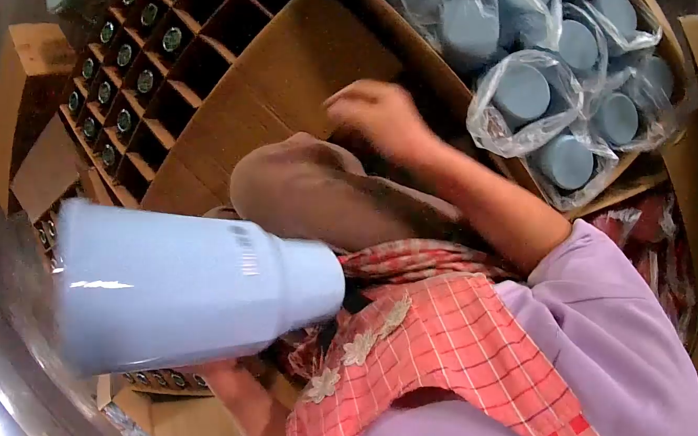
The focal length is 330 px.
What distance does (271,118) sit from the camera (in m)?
0.545

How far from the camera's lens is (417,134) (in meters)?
0.308

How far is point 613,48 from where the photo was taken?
13.48 inches

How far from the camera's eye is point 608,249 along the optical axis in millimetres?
239

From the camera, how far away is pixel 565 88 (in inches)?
16.02

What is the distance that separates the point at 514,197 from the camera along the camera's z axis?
0.290m

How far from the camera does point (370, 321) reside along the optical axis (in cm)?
30.2

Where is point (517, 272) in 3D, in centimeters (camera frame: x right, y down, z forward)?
(19.6, 6.4, 34.1)

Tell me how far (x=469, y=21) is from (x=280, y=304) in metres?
0.446

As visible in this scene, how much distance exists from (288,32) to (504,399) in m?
0.569

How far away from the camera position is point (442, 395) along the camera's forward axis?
194mm

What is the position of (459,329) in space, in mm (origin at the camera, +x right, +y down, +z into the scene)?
(81, 83, 220)

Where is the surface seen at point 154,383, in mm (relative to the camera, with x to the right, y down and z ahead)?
(-665, 553, 852)

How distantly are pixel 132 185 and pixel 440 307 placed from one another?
72.3 cm

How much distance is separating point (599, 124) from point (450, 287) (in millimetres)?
422

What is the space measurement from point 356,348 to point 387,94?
0.819 feet

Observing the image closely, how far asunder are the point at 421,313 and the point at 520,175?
1.187 ft

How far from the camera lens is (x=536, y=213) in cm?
28.8
